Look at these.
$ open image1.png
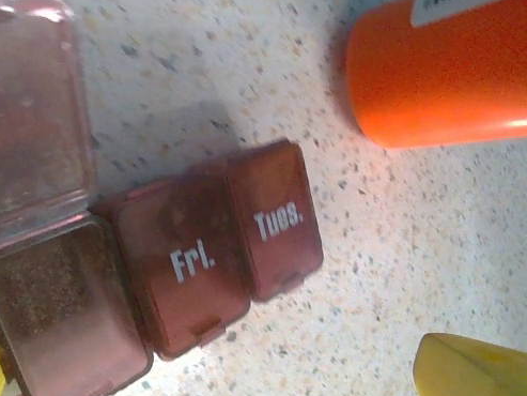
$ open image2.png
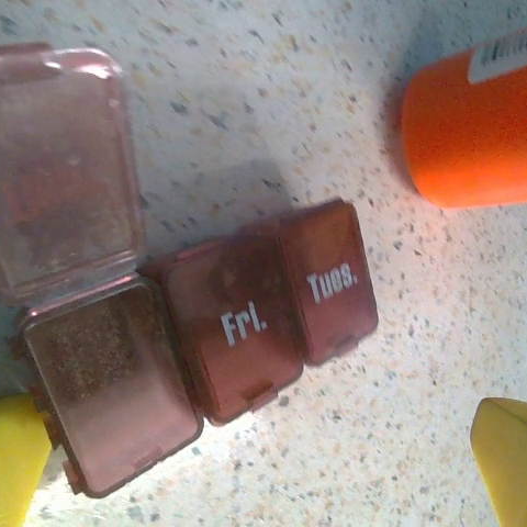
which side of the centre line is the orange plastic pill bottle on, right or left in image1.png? right
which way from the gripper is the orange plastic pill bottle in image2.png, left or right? right
